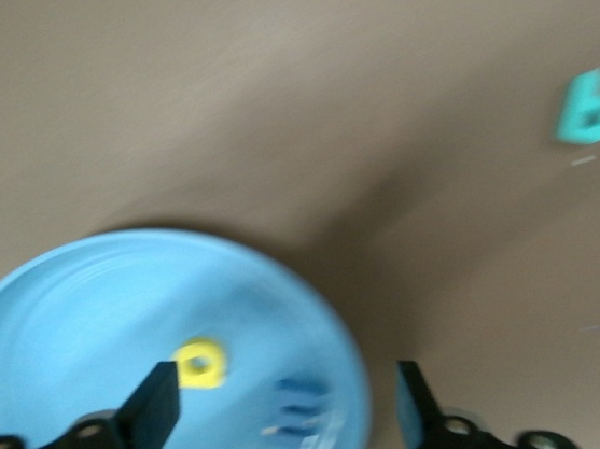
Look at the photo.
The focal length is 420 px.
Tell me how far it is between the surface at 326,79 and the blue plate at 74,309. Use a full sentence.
The distance from the surface at 326,79 to the blue plate at 74,309 is 164 mm.
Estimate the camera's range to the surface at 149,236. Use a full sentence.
The camera sees the surface at 149,236 at a depth of 180 mm.
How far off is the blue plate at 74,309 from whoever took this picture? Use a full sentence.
By my estimate, the blue plate at 74,309 is 206 mm from the camera.
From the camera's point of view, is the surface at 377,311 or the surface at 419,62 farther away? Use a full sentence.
From the camera's viewpoint, the farther of the surface at 419,62 and the surface at 377,311 is the surface at 377,311.
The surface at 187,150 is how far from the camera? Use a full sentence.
From the lens, the surface at 187,150 is about 198 mm away.
